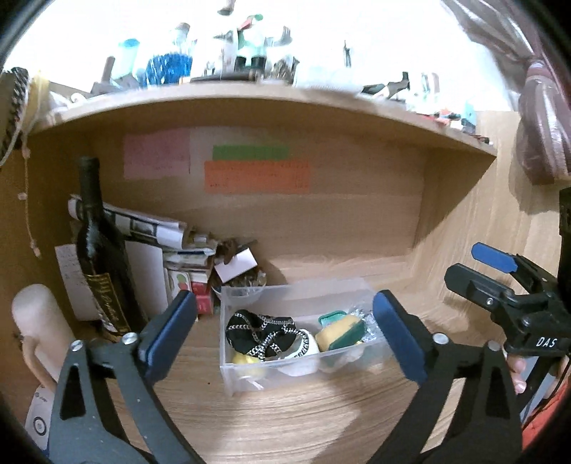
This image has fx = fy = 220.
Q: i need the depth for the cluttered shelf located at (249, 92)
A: 16.7 centimeters
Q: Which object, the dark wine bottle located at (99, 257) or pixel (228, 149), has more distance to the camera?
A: pixel (228, 149)
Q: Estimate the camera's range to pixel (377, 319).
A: 10.2 centimeters
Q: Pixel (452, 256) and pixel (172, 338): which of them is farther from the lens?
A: pixel (452, 256)
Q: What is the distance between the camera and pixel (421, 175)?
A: 47.0 centimeters
